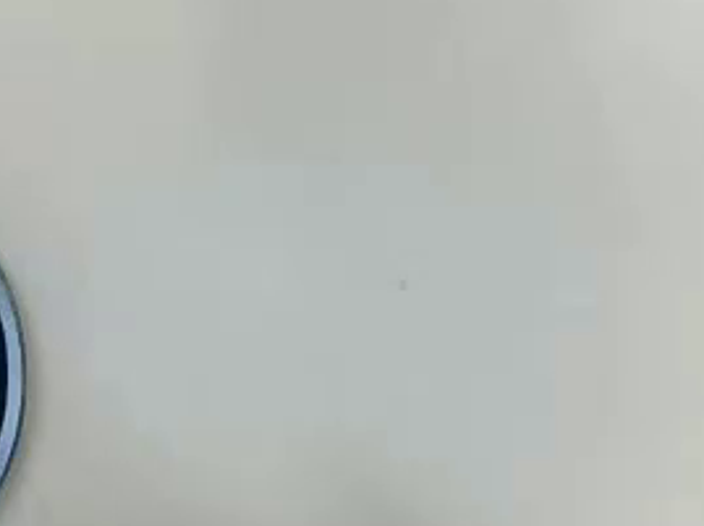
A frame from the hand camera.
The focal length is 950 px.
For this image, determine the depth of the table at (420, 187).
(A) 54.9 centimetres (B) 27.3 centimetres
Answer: B
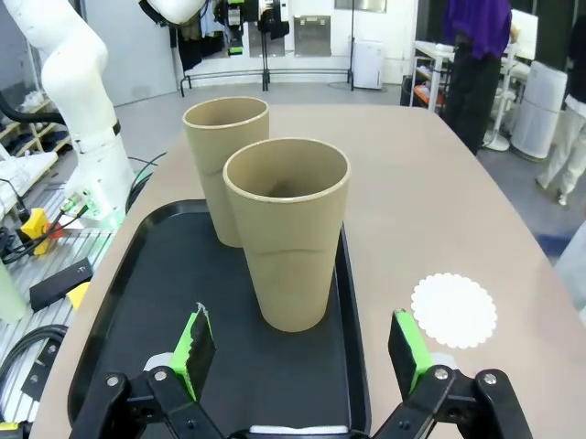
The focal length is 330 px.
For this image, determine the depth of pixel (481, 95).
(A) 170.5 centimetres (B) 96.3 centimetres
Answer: A
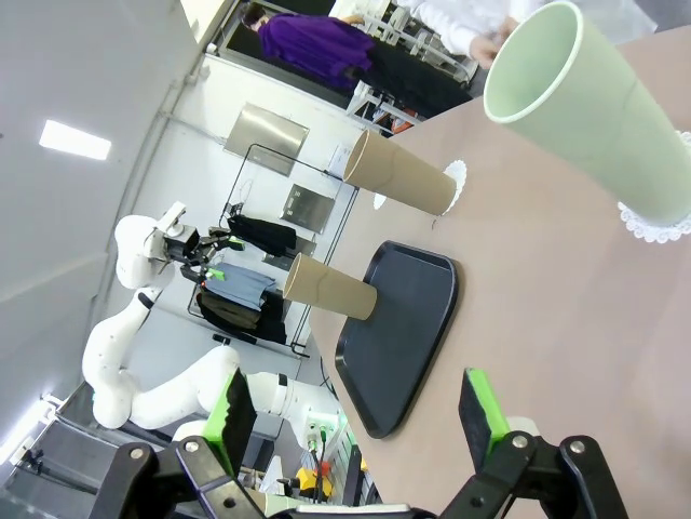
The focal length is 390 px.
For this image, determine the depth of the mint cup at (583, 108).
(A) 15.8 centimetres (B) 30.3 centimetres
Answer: A
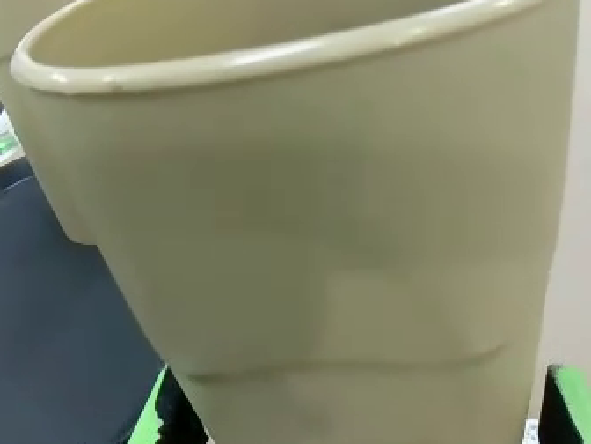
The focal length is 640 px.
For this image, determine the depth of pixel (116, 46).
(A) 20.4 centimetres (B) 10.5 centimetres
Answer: B
